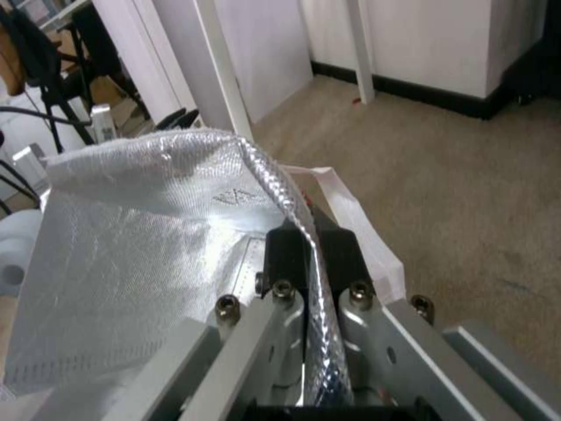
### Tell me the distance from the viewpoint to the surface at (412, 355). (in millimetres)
Roughly 72 mm.

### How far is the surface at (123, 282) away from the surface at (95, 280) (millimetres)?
Roughly 17 mm.

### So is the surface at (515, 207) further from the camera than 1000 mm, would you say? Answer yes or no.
No.

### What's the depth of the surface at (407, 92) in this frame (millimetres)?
Roughly 1054 mm.

